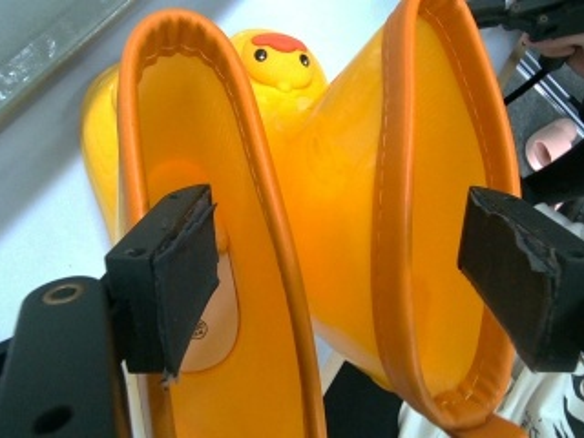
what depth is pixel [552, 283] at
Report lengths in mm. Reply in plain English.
Measured from the camera, pixel [552, 283] is 70 millimeters away.
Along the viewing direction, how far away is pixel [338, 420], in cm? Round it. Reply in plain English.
Along the camera's viewing axis, pixel [338, 420] is 34 centimeters out.
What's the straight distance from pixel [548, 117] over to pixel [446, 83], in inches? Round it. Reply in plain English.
From pixel [548, 117] to pixel [446, 83] it is 55 inches.
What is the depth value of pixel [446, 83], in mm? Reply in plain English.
Pixel [446, 83] lies at roughly 153 millimeters from the camera.
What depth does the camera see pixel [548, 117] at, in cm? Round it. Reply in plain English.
The range from the camera to pixel [548, 117] is 127 centimeters.
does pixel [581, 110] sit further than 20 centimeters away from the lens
Yes.
